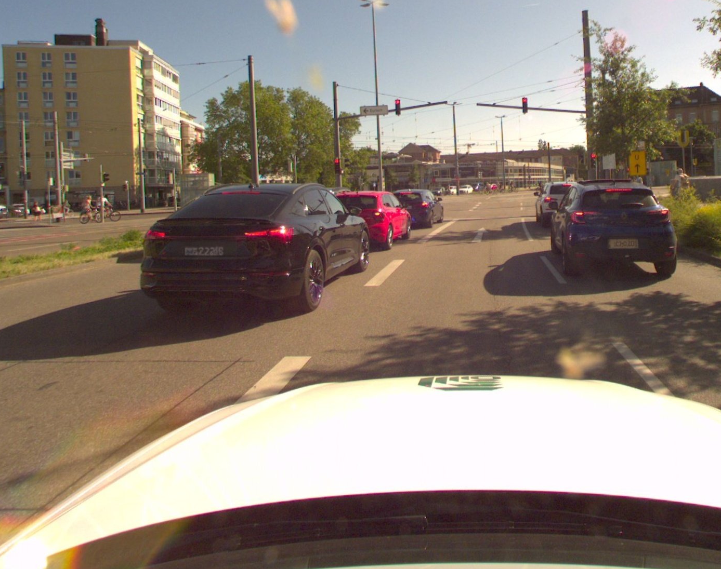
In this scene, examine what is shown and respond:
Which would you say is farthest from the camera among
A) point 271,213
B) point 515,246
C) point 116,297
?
point 515,246

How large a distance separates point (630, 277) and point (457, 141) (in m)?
68.3

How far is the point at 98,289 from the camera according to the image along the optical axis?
28.9ft

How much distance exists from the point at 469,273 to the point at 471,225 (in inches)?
425

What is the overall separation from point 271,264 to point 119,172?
259 ft

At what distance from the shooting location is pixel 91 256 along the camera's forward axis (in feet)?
40.0

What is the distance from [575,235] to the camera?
7.49 m

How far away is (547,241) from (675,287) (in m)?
6.26

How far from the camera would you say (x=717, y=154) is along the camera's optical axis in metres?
32.6

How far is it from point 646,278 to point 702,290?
1038 mm

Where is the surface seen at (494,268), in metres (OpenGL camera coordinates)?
(2.48, 0.26, -9.05)

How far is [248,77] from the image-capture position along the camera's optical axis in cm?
2118

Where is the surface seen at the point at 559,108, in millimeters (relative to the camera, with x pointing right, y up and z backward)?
(10705, 9172, -24724)

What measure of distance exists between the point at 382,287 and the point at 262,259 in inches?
94.7

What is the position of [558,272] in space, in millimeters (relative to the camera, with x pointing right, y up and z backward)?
(3368, 145, -8200)

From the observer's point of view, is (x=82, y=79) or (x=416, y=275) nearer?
(x=416, y=275)

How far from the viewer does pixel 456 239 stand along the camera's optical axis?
558 inches

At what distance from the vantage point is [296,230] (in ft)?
20.8

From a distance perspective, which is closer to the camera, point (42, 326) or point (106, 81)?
point (42, 326)

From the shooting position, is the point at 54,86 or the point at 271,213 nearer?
the point at 271,213

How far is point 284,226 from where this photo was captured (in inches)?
237

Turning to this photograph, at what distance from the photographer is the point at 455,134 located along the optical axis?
71.6 metres

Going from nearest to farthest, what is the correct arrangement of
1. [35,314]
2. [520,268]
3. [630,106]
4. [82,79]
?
[35,314] < [520,268] < [630,106] < [82,79]
